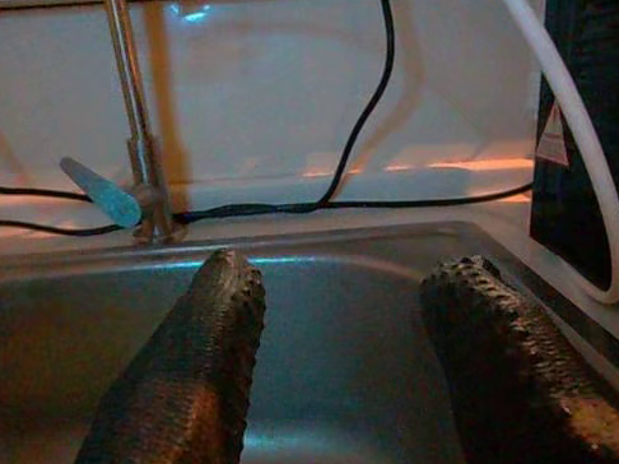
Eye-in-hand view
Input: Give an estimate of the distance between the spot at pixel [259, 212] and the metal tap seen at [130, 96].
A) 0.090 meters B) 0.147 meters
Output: B
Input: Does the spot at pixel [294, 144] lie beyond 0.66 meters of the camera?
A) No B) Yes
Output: A
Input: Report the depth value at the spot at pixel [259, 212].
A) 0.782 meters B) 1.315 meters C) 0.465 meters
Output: C
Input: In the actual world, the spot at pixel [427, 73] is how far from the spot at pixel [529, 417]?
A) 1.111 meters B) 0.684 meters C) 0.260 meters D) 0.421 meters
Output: D
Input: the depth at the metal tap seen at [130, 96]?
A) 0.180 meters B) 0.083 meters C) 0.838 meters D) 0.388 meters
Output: D
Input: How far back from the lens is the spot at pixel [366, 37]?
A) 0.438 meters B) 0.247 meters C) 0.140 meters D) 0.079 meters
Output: A
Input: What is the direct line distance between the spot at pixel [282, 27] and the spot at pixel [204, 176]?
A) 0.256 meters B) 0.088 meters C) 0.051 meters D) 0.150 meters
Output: D
